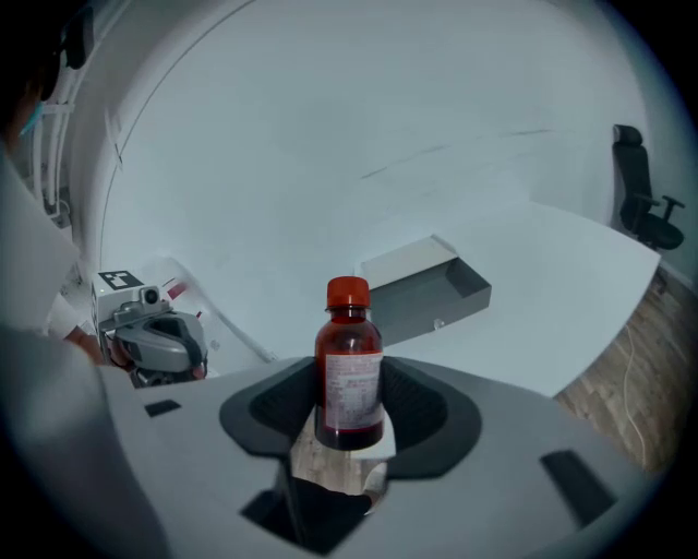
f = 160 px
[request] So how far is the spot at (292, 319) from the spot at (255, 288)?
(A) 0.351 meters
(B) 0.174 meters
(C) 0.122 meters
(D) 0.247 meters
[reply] (D)
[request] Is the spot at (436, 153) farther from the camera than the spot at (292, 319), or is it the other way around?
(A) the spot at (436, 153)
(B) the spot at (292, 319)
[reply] (B)
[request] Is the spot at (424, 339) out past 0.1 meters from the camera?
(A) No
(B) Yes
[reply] (B)
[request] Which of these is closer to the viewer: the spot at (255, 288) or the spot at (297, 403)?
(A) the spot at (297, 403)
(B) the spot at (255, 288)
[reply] (A)
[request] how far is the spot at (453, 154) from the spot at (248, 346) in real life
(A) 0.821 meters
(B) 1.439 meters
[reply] (B)
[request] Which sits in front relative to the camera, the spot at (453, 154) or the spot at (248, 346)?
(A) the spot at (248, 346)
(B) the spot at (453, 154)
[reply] (B)
